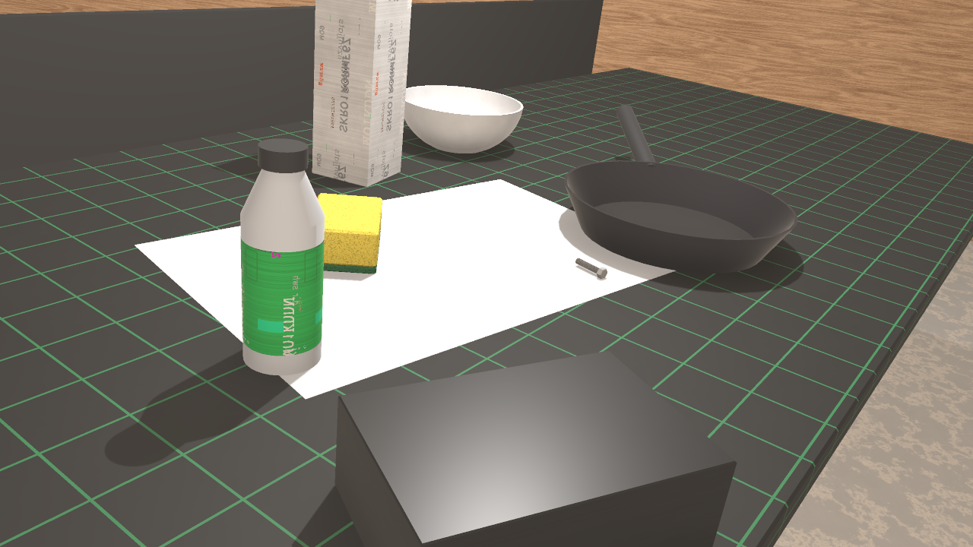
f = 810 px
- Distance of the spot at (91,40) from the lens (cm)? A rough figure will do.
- 95 centimeters
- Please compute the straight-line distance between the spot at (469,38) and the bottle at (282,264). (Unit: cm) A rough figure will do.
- 110 centimeters
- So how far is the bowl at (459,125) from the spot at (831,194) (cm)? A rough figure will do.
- 50 centimeters
